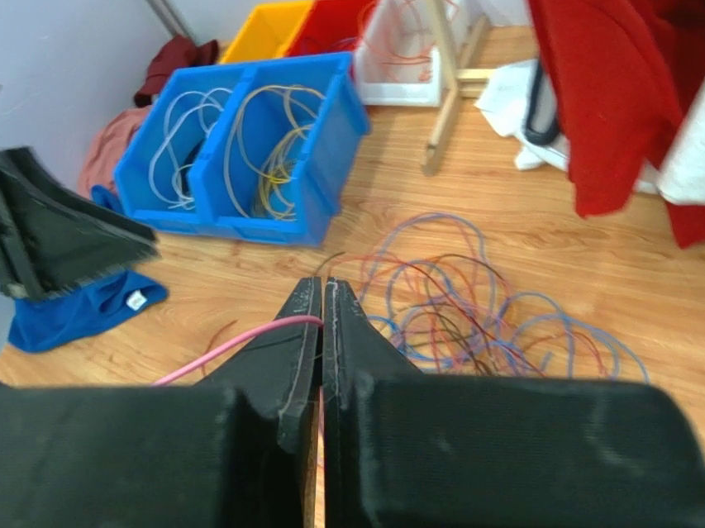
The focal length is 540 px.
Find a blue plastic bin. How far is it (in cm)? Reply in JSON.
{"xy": [325, 154], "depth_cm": 64.5}
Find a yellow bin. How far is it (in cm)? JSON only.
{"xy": [263, 41], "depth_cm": 91.1}
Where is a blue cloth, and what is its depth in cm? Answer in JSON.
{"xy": [75, 316], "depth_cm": 75.2}
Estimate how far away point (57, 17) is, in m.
0.854
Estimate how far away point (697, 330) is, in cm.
45.8
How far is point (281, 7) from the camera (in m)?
0.874
